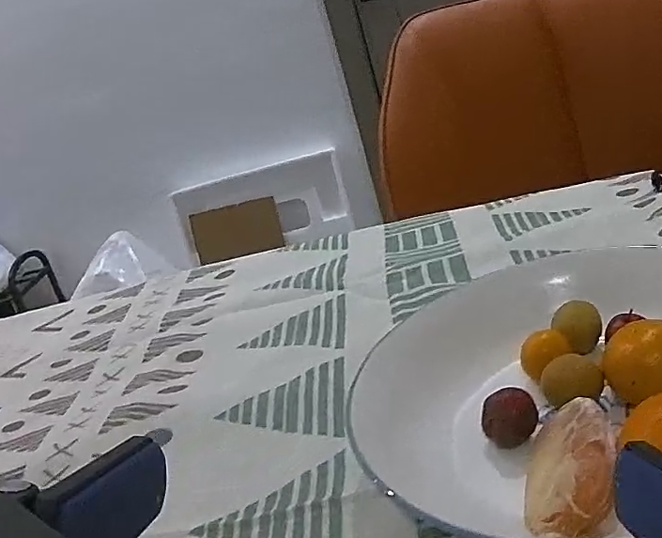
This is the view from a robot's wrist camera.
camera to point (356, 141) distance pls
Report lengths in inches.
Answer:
70.1
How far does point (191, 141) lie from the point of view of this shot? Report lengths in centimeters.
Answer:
183.3
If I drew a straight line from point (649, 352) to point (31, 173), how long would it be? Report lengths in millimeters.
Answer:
1958
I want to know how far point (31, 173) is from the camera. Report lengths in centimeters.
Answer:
191.4
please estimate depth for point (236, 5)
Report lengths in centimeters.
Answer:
167.9
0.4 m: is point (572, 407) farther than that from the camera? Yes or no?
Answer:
no
